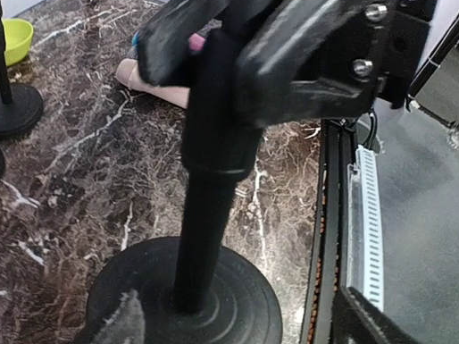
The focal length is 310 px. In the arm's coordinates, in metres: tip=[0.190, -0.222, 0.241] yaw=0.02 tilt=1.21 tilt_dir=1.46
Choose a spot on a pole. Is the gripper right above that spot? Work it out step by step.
Pole: pixel (212, 162)
Going straight down, the gripper lands at: (200, 331)
Gap right in the picture ≈ -0.018 m, after correcting for the viewing angle (in raw pixels, the point is right of the landing spot)
Gap up in the picture ≈ 0.034 m
Picture right, in the arm's axes = (cos(yaw), sin(yaw)) = (cos(0.02), sin(0.02)) = (1.000, 0.020)
Picture up, in the arm's axes = (-sin(yaw), cos(yaw)) = (-0.020, 1.000)
Move = gap right × picture right + gap up × picture up = -0.018 × (1.000, 0.020) + 0.034 × (-0.020, 1.000) = (-0.019, 0.034) m
Target = tip + move = (0.190, -0.222) + (-0.019, 0.034) = (0.171, -0.188) m
Distance to move = √((-0.019)² + 0.034²) = 0.039 m
Lined up (within 0.02 m)? 0.039 ≥ 0.02, so no
